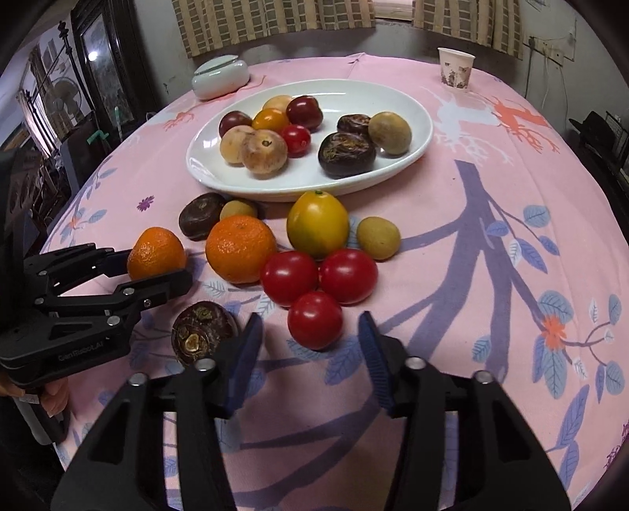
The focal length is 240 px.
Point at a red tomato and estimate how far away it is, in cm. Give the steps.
Pixel: (315, 320)
Edges: (295, 340), (336, 302)
Size in the image = √((336 - 295)² + (340 - 302)²) = 56 px
Actual size ≈ 2.7 cm
Distance = focal length · actual size / size in the image = 240 · 2.7 / 56 = 11.6 cm
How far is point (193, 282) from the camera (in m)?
0.16
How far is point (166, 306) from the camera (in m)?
0.15
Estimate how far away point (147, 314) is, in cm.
14.8
